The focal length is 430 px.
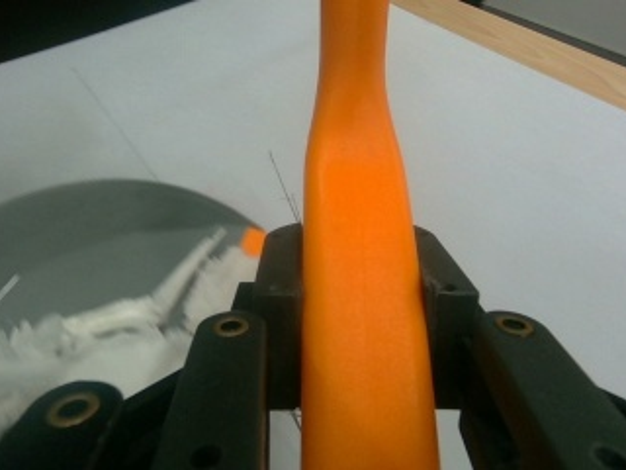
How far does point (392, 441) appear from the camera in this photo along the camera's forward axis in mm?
67

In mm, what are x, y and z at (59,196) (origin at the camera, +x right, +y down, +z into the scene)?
(-157, -24, 261)

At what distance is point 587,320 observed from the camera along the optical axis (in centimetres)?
21.0

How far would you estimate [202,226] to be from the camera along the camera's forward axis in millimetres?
253

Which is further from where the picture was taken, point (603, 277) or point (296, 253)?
point (603, 277)

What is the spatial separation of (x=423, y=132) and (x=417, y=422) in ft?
0.86

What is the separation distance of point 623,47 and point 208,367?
170.6cm

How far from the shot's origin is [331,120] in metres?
0.10

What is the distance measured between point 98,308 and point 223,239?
7.5 centimetres

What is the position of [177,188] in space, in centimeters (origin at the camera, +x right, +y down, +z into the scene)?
(-8.7, -3.0, 27.2)

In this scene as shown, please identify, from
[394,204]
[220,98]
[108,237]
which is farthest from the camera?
[220,98]

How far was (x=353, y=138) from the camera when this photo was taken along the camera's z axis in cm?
10.0

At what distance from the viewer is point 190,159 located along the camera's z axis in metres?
0.29

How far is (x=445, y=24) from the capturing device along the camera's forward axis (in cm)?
43.4

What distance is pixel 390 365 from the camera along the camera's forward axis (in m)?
0.07

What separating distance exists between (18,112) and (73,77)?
55 millimetres

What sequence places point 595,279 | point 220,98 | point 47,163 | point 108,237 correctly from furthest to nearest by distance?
point 220,98
point 47,163
point 108,237
point 595,279

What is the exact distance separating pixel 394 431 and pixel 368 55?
80 millimetres

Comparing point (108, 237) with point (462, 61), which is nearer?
point (108, 237)

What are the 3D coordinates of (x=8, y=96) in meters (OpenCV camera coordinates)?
(-0.248, -0.112, 0.341)

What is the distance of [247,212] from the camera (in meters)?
0.26

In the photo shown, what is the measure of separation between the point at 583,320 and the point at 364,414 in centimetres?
18.9
